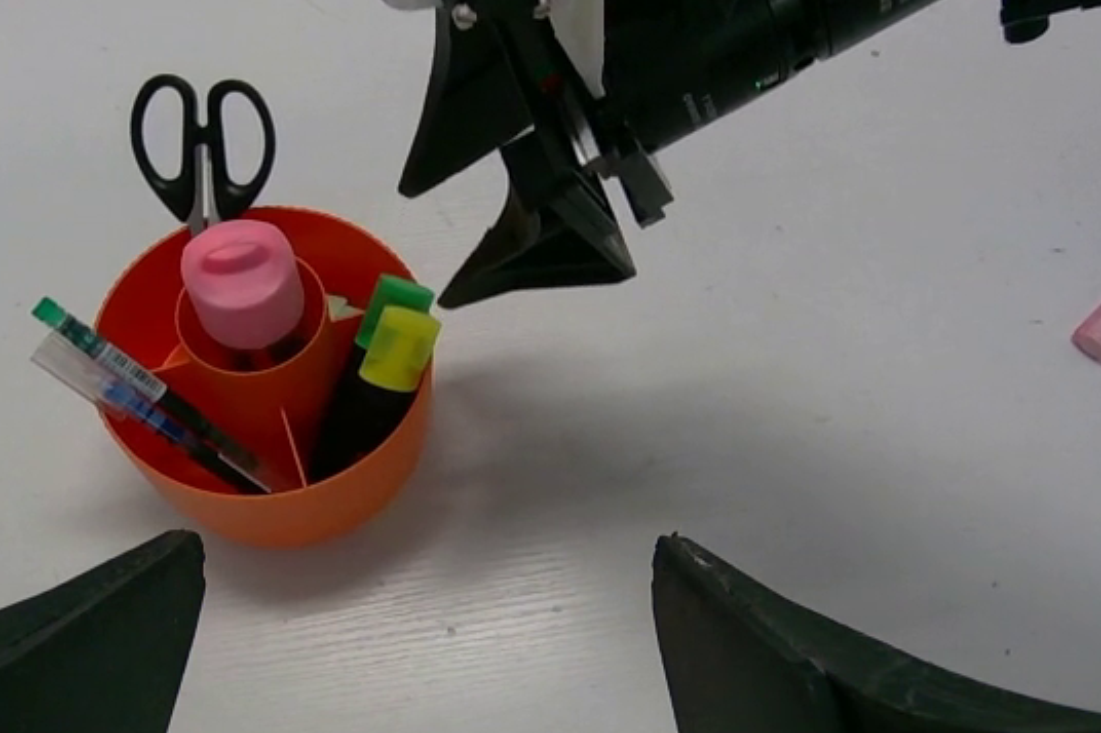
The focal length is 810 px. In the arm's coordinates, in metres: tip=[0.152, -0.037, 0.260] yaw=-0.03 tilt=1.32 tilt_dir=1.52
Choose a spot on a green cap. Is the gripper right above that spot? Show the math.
Green cap: pixel (393, 292)
Going straight down, the gripper lands at: (408, 720)
Gap right in the image ≈ -0.013 m
Gap up in the image ≈ 0.162 m
Image right, in the arm's axes = (cos(yaw), sin(yaw)) = (cos(-0.03), sin(-0.03)) = (1.000, -0.030)
Image up, in the arm's axes = (-sin(yaw), cos(yaw)) = (0.030, 1.000)
Move = gap right * image right + gap up * image up = -0.013 * (1.000, -0.030) + 0.162 * (0.030, 1.000) = (-0.008, 0.162) m
Target = tip + move = (0.152, -0.037) + (-0.008, 0.162) = (0.144, 0.125) m
Distance to move = sqrt((-0.008)^2 + 0.162^2) = 0.162 m
Lined up (within 0.02 m)? 0.162 >= 0.02, so no
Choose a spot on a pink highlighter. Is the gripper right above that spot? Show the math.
Pink highlighter: pixel (237, 267)
Going straight down, the gripper lands at: (408, 720)
Gap right in the image ≈ -0.068 m
Gap up in the image ≈ 0.140 m
Image right, in the arm's axes = (cos(yaw), sin(yaw)) = (cos(-0.03), sin(-0.03)) = (1.000, -0.030)
Image up, in the arm's axes = (-sin(yaw), cos(yaw)) = (0.030, 1.000)
Move = gap right * image right + gap up * image up = -0.068 * (1.000, -0.030) + 0.140 * (0.030, 1.000) = (-0.064, 0.142) m
Target = tip + move = (0.152, -0.037) + (-0.064, 0.142) = (0.088, 0.105) m
Distance to move = sqrt((-0.064)^2 + 0.142^2) = 0.156 m
Lined up (within 0.02 m)? 0.156 >= 0.02, so no
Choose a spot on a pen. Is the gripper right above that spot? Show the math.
Pen: pixel (50, 313)
Going straight down, the gripper lands at: (408, 720)
Gap right in the image ≈ -0.145 m
Gap up in the image ≈ 0.134 m
Image right, in the arm's axes = (cos(yaw), sin(yaw)) = (cos(-0.03), sin(-0.03)) = (1.000, -0.030)
Image up, in the arm's axes = (-sin(yaw), cos(yaw)) = (0.030, 1.000)
Move = gap right * image right + gap up * image up = -0.145 * (1.000, -0.030) + 0.134 * (0.030, 1.000) = (-0.141, 0.138) m
Target = tip + move = (0.152, -0.037) + (-0.141, 0.138) = (0.011, 0.101) m
Distance to move = sqrt((-0.141)^2 + 0.138^2) = 0.197 m
Lined up (within 0.02 m)? 0.197 >= 0.02, so no
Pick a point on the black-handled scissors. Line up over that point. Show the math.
Black-handled scissors: pixel (183, 194)
Going straight down, the gripper lands at: (408, 720)
Gap right in the image ≈ -0.109 m
Gap up in the image ≈ 0.214 m
Image right, in the arm's axes = (cos(yaw), sin(yaw)) = (cos(-0.03), sin(-0.03)) = (1.000, -0.030)
Image up, in the arm's axes = (-sin(yaw), cos(yaw)) = (0.030, 1.000)
Move = gap right * image right + gap up * image up = -0.109 * (1.000, -0.030) + 0.214 * (0.030, 1.000) = (-0.103, 0.217) m
Target = tip + move = (0.152, -0.037) + (-0.103, 0.217) = (0.049, 0.180) m
Distance to move = sqrt((-0.103)^2 + 0.217^2) = 0.240 m
Lined up before the move (within 0.02 m)? 0.240 >= 0.02, so no
